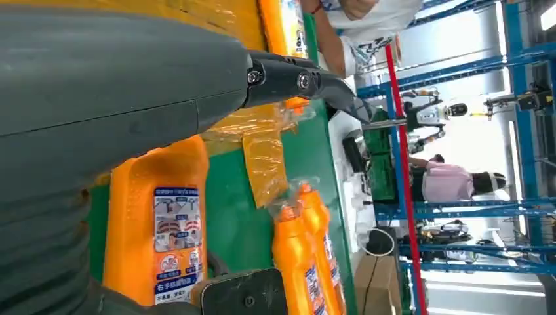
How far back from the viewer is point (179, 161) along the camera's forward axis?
277 millimetres

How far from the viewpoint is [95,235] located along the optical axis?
0.24 metres

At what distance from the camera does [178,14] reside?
34.9cm
